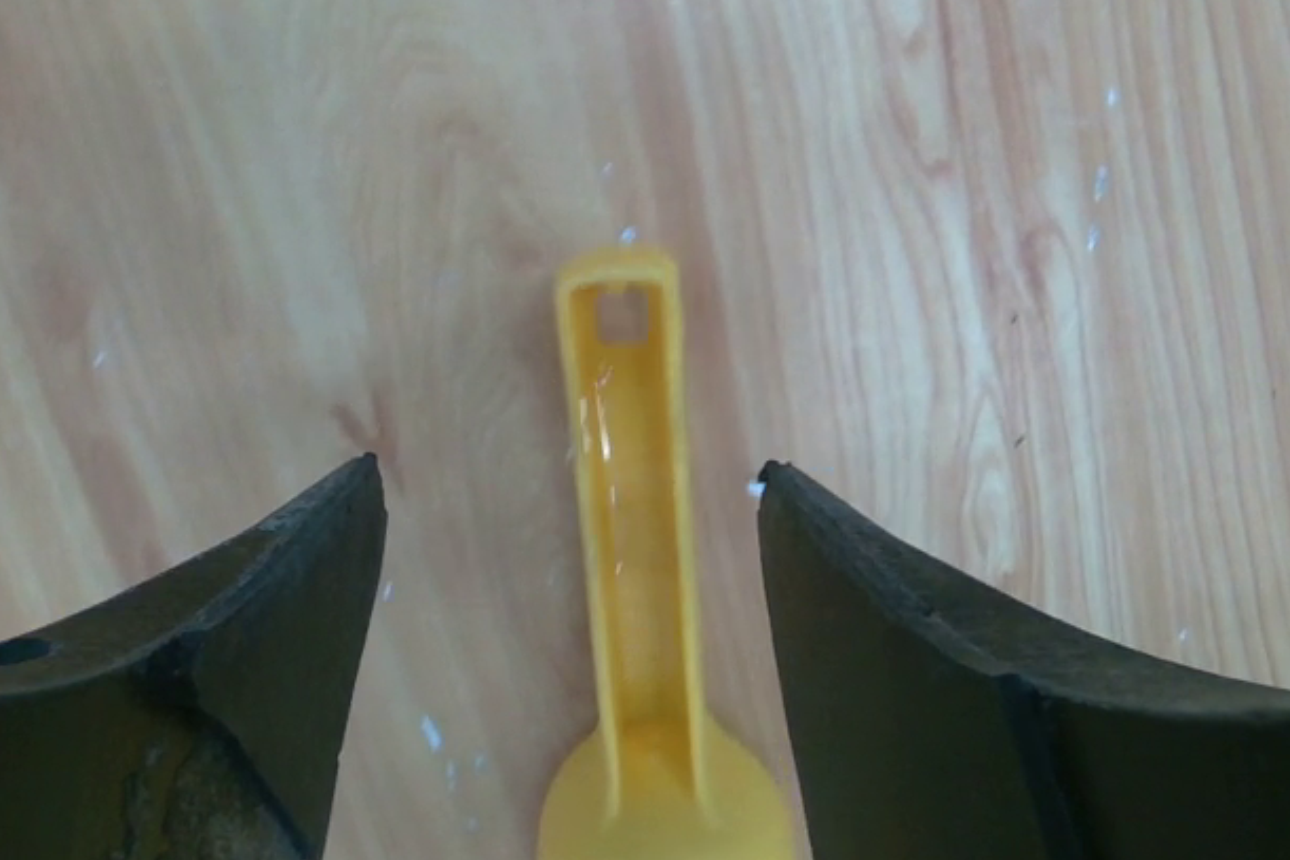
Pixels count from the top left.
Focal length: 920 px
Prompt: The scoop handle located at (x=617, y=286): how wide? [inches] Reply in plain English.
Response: Side to side, the width of the scoop handle located at (x=617, y=286) is about 0.9 inches.

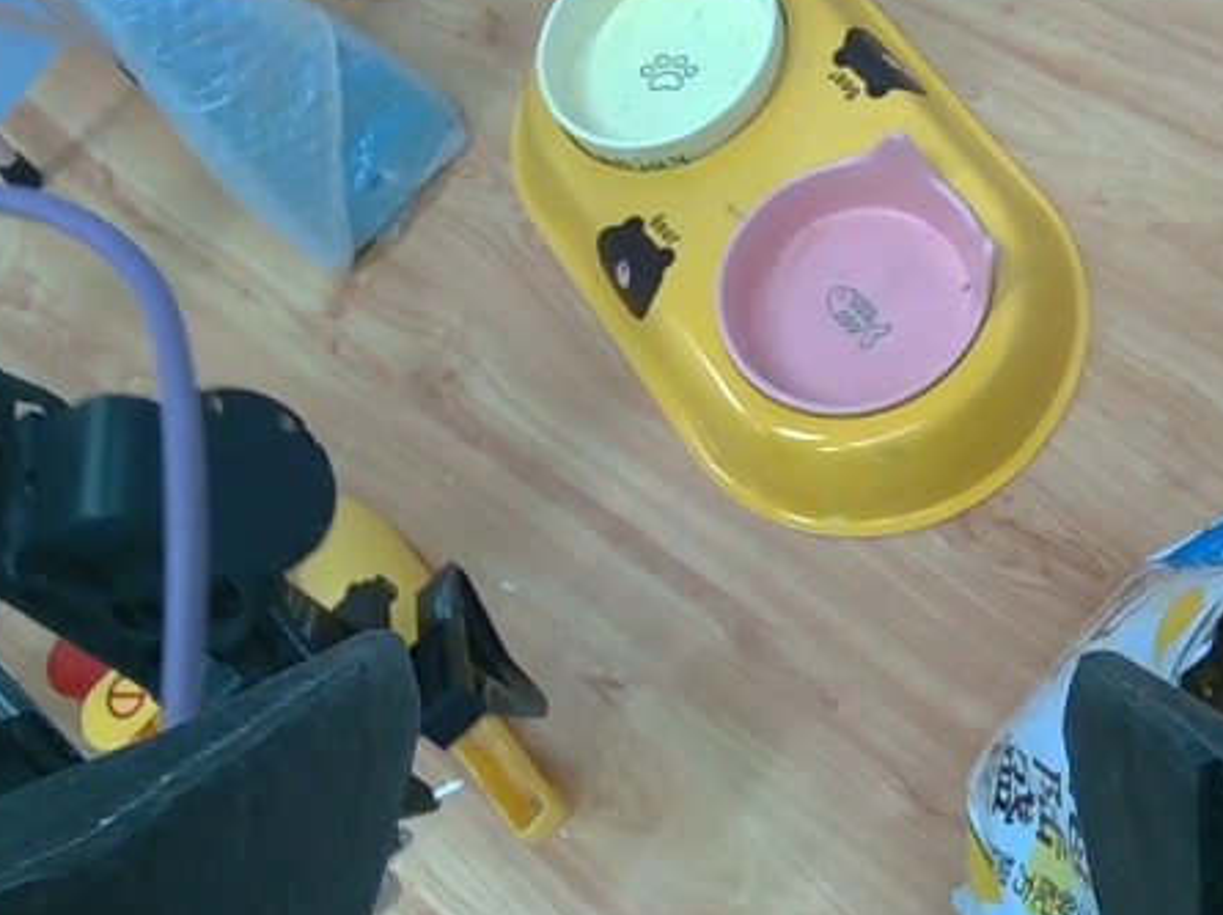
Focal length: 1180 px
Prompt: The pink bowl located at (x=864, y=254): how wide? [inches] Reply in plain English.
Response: Side to side, the width of the pink bowl located at (x=864, y=254) is about 5.0 inches.

